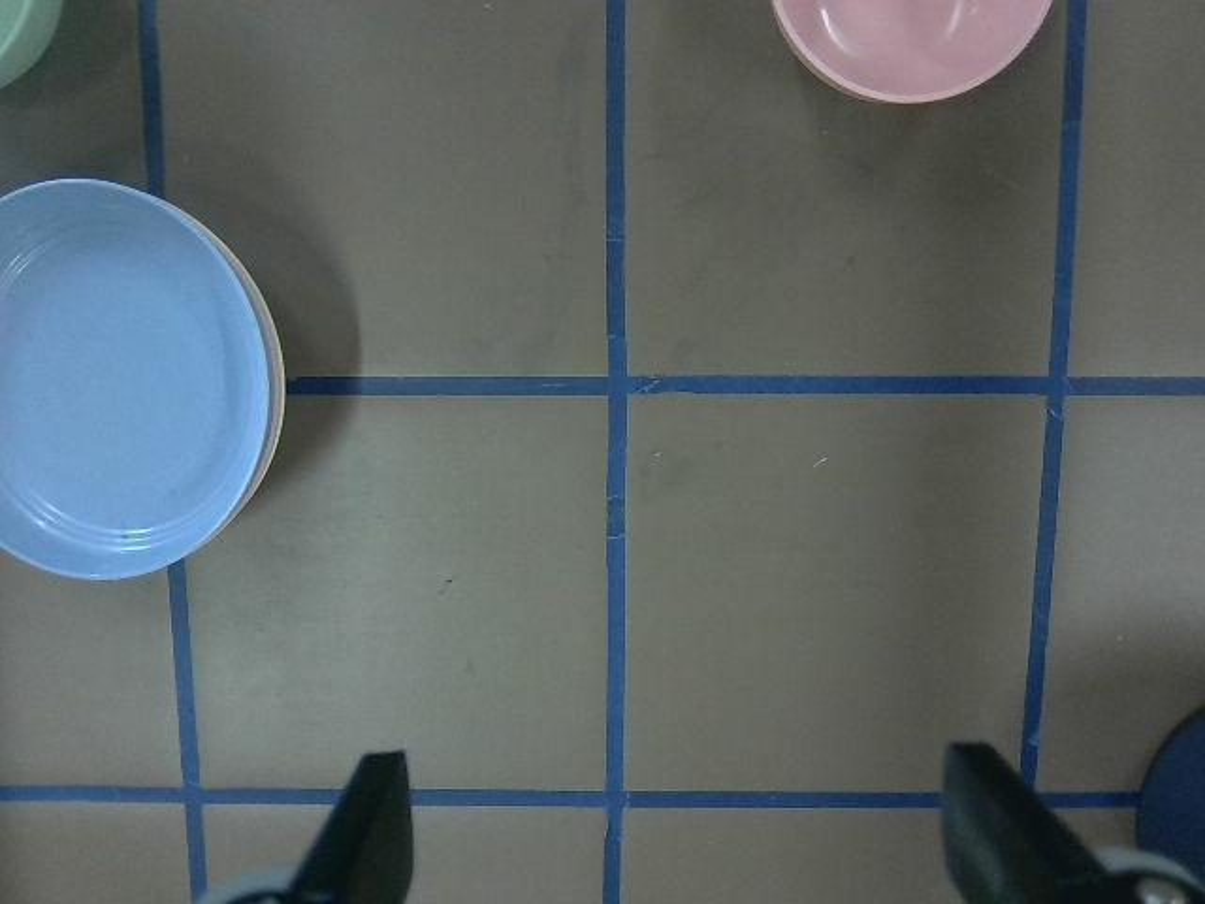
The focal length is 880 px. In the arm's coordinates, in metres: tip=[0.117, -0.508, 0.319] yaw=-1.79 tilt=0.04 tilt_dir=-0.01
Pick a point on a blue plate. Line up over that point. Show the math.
Blue plate: pixel (136, 368)
Where the gripper would land: (635, 517)
Gap right in the image: about -0.264 m
Gap up in the image: about 0.088 m
Image right, in the arm's axes = (cos(yaw), sin(yaw)) = (cos(-1.79), sin(-1.79)) = (-0.217, -0.976)
Image up, in the arm's axes = (-sin(yaw), cos(yaw)) = (0.976, -0.217)
Move = gap right * image right + gap up * image up = -0.264 * (-0.217, -0.976) + 0.088 * (0.976, -0.217) = (0.143, 0.239) m
New position = tip + move = (0.117, -0.508) + (0.143, 0.239) = (0.260, -0.269) m
Length of the move = sqrt(0.143^2 + 0.239^2) = 0.279 m
Already lined up (within 0.02 m)? 0.279 >= 0.02, so no
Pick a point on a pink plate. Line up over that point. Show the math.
Pink plate: pixel (900, 51)
Where the gripper would land: (635, 517)
Gap right in the image: about 0.139 m
Gap up in the image: about 0.237 m
Image right, in the arm's axes = (cos(yaw), sin(yaw)) = (cos(-1.79), sin(-1.79)) = (-0.217, -0.976)
Image up, in the arm's axes = (-sin(yaw), cos(yaw)) = (0.976, -0.217)
Move = gap right * image right + gap up * image up = 0.139 * (-0.217, -0.976) + 0.237 * (0.976, -0.217) = (0.201, -0.187) m
New position = tip + move = (0.117, -0.508) + (0.201, -0.187) = (0.318, -0.695) m
Length of the move = sqrt(0.201^2 + (-0.187)^2) = 0.275 m
Already lined up (within 0.02 m)? 0.275 >= 0.02, so no
